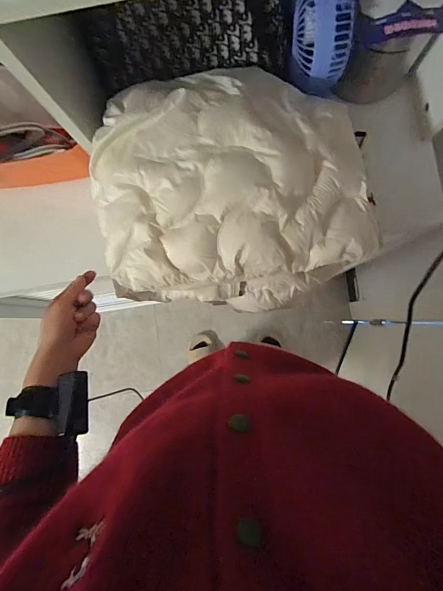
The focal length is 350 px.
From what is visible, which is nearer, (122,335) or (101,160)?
(101,160)

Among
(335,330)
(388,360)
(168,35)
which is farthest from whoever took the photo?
(335,330)

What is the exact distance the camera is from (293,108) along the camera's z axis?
0.455 m

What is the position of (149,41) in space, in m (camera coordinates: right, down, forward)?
(-0.096, -0.340, 0.469)

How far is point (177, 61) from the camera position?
0.500 metres

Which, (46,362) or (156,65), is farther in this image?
(156,65)

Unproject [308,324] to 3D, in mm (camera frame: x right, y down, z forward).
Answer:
(352, 116, 1403)

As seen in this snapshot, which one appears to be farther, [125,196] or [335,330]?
[335,330]

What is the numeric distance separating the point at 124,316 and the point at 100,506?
128.3cm

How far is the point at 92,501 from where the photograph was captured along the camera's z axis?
23.5 centimetres

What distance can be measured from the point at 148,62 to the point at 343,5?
270 mm

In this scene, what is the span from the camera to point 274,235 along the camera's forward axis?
1.424 feet

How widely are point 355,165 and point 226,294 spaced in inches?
9.70

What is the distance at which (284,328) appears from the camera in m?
1.396

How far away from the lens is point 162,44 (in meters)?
0.476

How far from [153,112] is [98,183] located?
0.388 ft

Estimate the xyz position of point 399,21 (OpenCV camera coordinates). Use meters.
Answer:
(0.242, -0.371, 0.472)

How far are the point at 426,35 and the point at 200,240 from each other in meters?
0.453

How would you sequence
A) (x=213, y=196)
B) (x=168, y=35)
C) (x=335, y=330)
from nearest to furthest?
(x=213, y=196), (x=168, y=35), (x=335, y=330)

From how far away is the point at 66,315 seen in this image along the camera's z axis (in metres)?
0.454

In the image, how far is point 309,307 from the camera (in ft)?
4.587

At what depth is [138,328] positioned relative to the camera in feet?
4.706

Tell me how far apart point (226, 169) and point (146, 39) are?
223 millimetres
